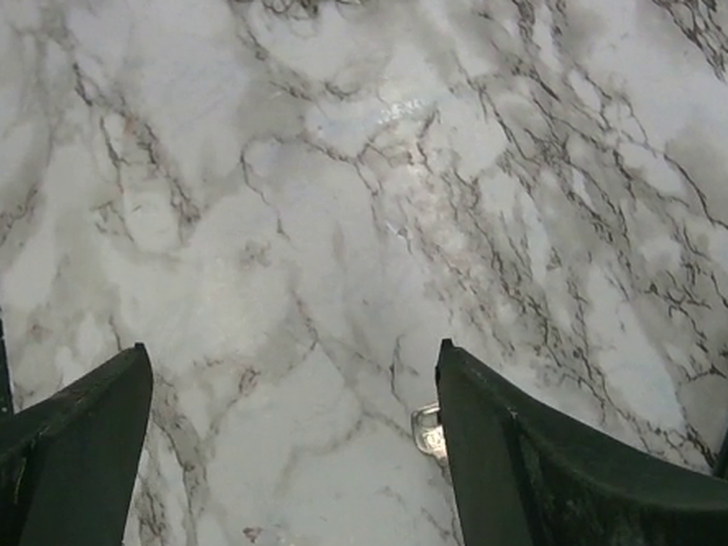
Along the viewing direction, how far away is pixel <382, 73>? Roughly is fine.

33 cm

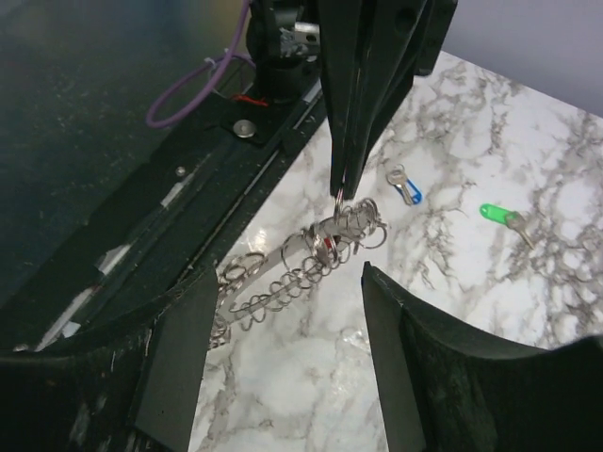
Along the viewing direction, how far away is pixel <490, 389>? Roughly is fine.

5 cm

